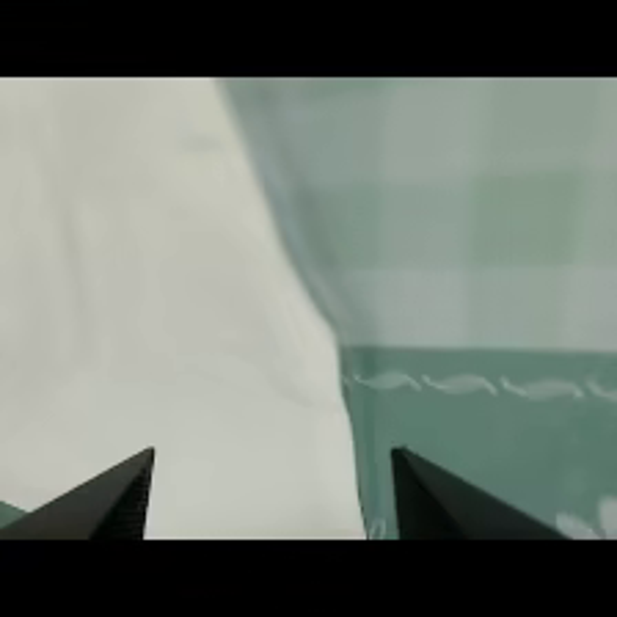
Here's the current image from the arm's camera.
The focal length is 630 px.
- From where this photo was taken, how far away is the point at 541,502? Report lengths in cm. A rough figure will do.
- 31 centimetres
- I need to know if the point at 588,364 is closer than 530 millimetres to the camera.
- Yep
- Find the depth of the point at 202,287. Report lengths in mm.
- 356 millimetres
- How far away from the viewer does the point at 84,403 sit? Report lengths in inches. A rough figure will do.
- 18 inches
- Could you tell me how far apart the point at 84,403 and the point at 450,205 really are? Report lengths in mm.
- 293 millimetres
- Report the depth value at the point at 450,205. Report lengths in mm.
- 270 millimetres
